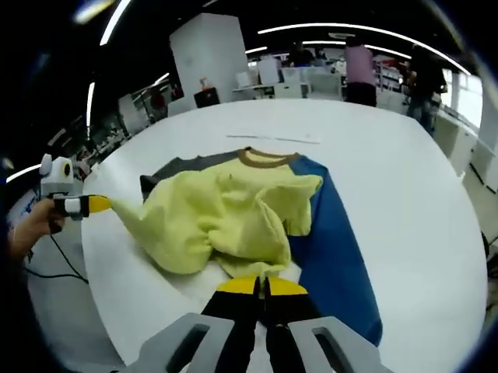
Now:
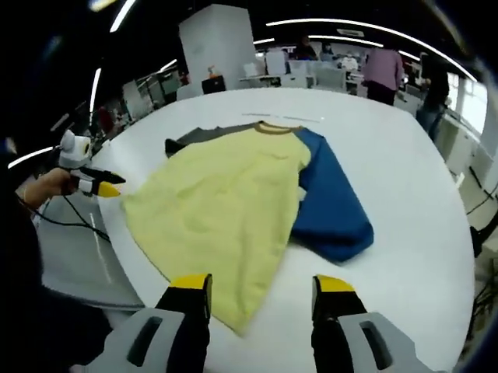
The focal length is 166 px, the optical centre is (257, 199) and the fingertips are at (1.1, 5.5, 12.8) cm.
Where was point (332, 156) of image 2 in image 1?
[334, 193]
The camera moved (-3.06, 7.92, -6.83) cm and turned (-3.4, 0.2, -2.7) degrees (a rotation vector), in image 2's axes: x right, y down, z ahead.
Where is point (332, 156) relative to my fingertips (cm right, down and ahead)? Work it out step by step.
Same point in image 1: (334, 193)
Lens distortion: too large to triangulate
Depth ≈ 28.4 cm
Right of the camera ≈ 14.2 cm
Down from the camera ≈ -8.1 cm
Offset = (right, down, depth) - fingertips = (14.2, -8.1, 28.4) - (1.1, 5.5, 12.8) = (13.1, -13.6, 15.6) cm
Between the fingers? no
